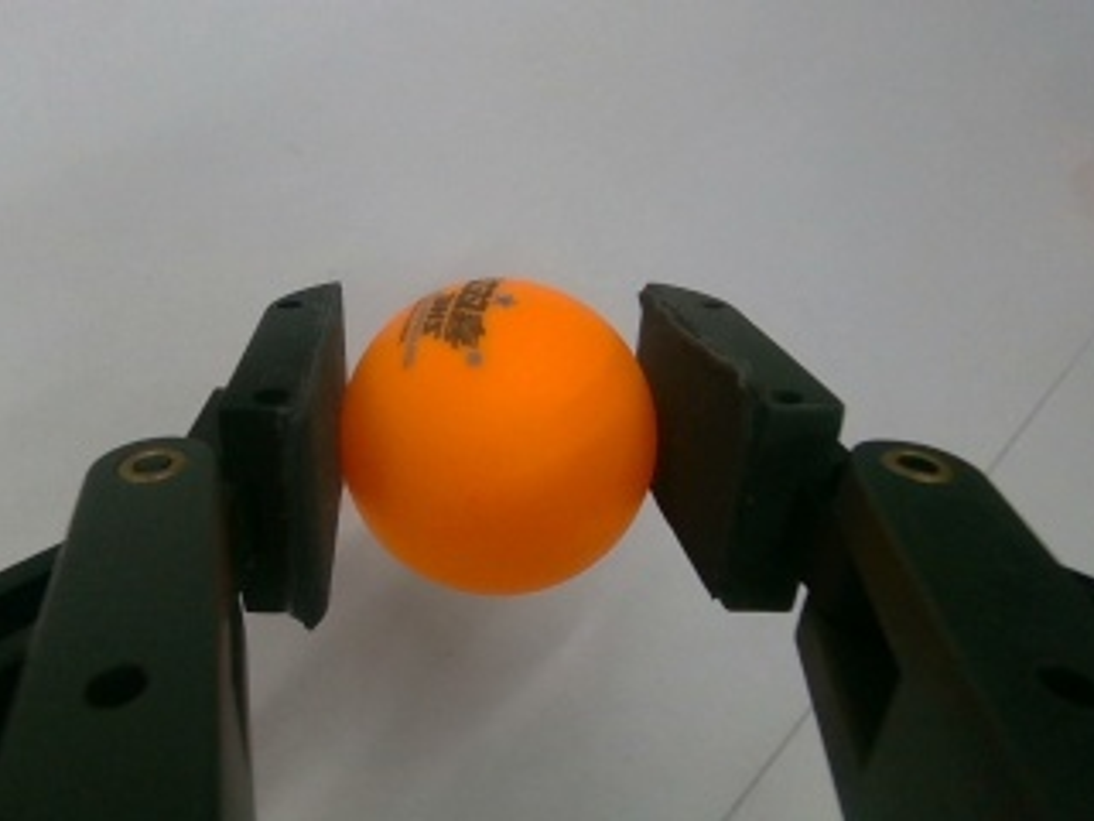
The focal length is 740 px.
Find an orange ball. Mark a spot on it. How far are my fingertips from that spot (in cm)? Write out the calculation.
Where the fingertips would meet: pixel (476, 378), depth ≈ 10.8 cm
Orange ball: pixel (497, 439), depth ≈ 7.3 cm
Ahead = object depth − fingertip depth = 7.3 − 10.8 = -3.5 cm
Right of the fingertips ≈ 0.1 cm
Down from the fingertips ≈ 0.7 cm
Total distance = √(ahead² + right² + down²) = √((-3.5)² + 0.1² + 0.7²) = 3.6 cm
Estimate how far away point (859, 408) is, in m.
0.173
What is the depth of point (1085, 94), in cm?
24.6
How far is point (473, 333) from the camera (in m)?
0.074
